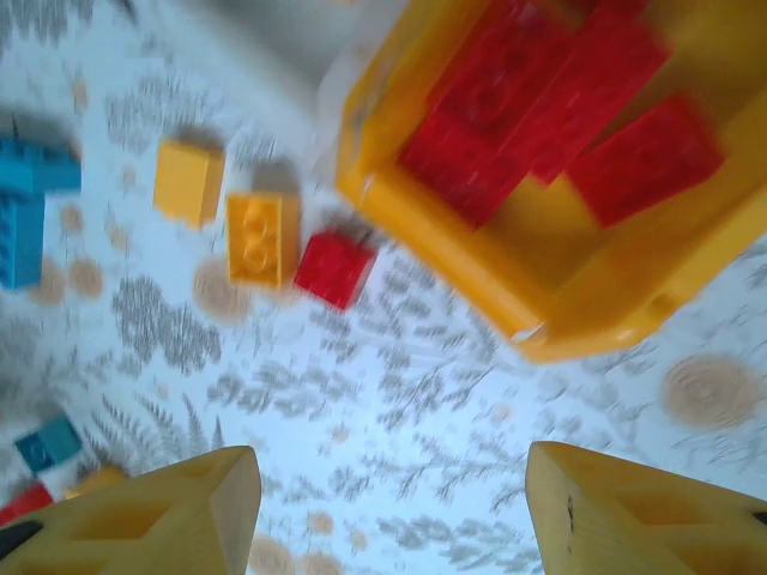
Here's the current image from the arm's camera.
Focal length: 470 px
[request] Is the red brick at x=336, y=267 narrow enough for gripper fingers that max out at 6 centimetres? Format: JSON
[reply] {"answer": true}
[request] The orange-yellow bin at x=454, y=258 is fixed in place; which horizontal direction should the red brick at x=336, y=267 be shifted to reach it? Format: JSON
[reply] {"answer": "right"}
